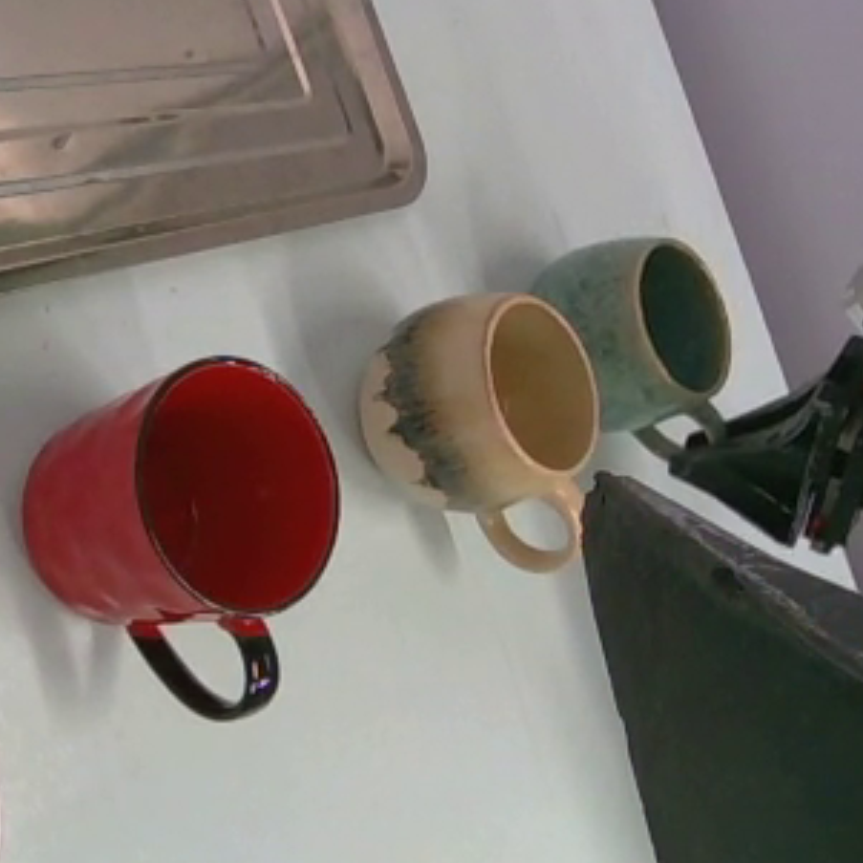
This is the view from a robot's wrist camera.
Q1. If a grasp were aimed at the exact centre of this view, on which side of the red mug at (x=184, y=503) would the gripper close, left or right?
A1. right

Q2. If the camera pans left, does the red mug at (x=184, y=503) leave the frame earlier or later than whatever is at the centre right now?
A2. later

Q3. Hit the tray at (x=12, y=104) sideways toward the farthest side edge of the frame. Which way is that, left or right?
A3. right

